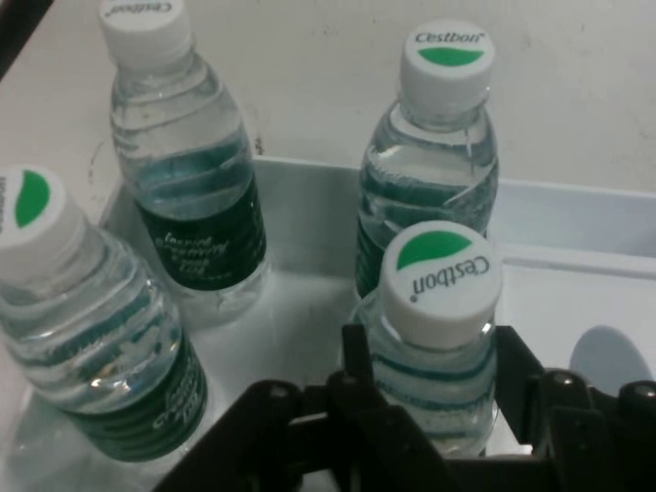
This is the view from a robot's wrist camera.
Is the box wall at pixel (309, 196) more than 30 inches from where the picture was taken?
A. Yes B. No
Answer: B
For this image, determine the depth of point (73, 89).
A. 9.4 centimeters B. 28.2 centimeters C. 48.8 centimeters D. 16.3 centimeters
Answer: C
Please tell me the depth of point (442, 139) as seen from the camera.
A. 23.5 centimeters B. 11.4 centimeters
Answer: A
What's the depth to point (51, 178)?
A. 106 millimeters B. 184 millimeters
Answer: B
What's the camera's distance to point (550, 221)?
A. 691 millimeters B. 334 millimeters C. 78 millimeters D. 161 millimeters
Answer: B
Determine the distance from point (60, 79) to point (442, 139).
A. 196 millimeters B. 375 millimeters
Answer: B
